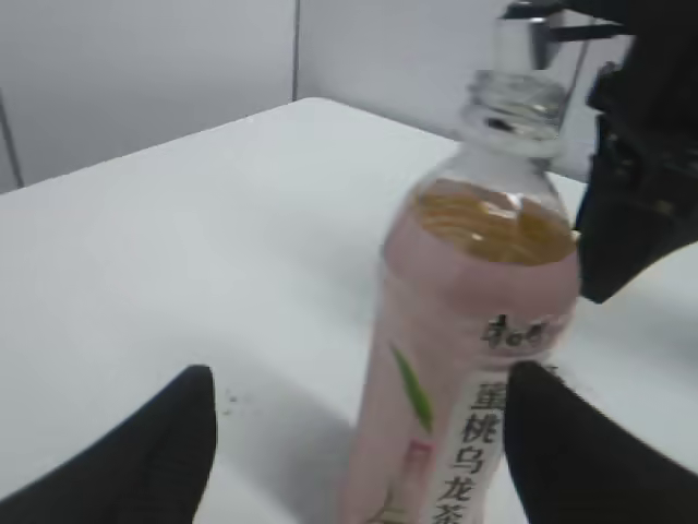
### How far from the camera would you say the spot at pixel (142,30) is? A rough figure will do. Spell it out.
Fifty-seven centimetres.

### How far is the spot at pixel (288,59) beyond the spot at pixel (68,278) as seen from the camera? A rough figure will do. Spell it out.
Thirty-seven centimetres.

### What is the distance between the spot at pixel (288,59) and the spot at pixel (68,278), measured point to point? A rough figure will do. Spell it out.
Forty-seven centimetres.

### In this image, which is closer: the spot at pixel (271,185) or the spot at pixel (322,96)?
The spot at pixel (271,185).

### Estimate the true distance between the spot at pixel (142,30) and the spot at pixel (324,380). A rough figure will do. Spell it out.
Forty-five centimetres.

### Check whether the distance from the camera to the spot at pixel (131,173) is below 60 centimetres.
Yes.

### In this photo, does the spot at pixel (324,380) lie less than 50 centimetres from the point the shot was taken from?
Yes.

### Calculate the distance from the spot at pixel (322,96) to the spot at pixel (271,185). A rough figure will do. Spell it out.
Twenty-eight centimetres.

